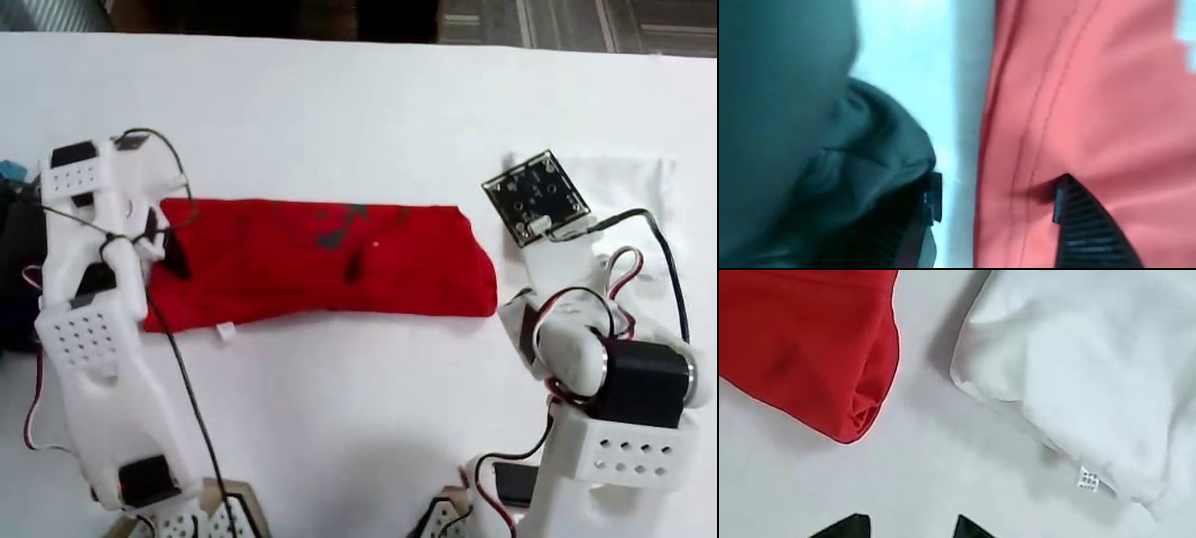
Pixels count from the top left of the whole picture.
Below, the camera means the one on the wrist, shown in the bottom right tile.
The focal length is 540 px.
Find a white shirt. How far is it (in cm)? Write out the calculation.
Location: (1097, 349)
Edges: (985, 283), (1192, 416)
Size in the image = sqrt((1192 - 985)^2 + (416 - 283)^2) = 246 px
Real size: about 15.5 cm
Distance = focal length * real size / size in the image = 540 * 15.5 / 246 = 34.0 cm
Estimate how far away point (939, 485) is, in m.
0.306
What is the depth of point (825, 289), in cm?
25.8
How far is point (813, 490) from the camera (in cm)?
28.5
